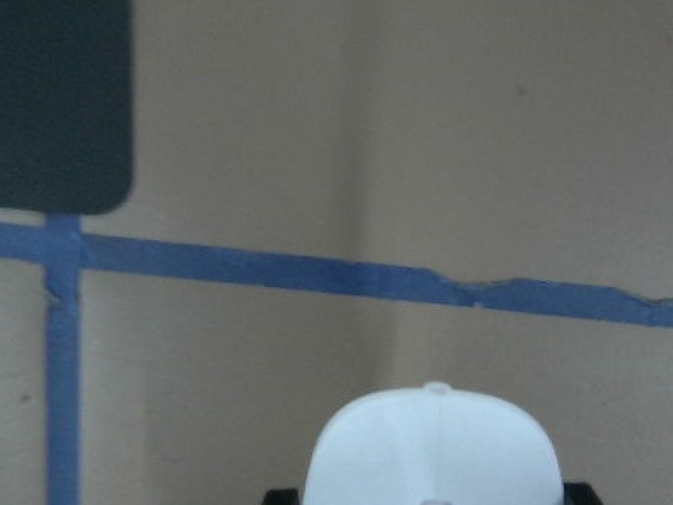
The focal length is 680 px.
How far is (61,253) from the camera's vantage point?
0.20 meters

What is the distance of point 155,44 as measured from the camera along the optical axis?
0.18 meters

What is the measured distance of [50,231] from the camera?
0.20 metres

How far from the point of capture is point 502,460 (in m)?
0.14

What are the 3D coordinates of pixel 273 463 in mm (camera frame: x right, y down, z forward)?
(-19, 63, 205)

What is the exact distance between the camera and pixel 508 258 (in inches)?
7.52

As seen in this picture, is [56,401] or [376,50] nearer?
[376,50]

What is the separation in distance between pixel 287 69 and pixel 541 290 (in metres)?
0.09

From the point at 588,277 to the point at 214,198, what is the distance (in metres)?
0.11

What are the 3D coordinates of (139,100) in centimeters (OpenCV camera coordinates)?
(-5.2, -4.0, 18.7)

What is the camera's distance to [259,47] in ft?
0.60

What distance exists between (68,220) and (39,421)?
2.43 inches

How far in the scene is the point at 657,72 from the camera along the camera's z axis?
180mm

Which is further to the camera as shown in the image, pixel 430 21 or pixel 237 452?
pixel 237 452

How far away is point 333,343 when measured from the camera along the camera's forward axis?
198mm

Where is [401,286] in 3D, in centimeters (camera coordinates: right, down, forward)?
(1.8, 1.0, 19.4)

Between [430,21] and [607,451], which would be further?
[607,451]

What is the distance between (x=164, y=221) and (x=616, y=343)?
0.13 m

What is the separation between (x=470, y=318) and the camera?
0.20 m

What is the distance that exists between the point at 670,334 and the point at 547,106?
0.08 meters

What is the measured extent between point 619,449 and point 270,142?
13.7 centimetres
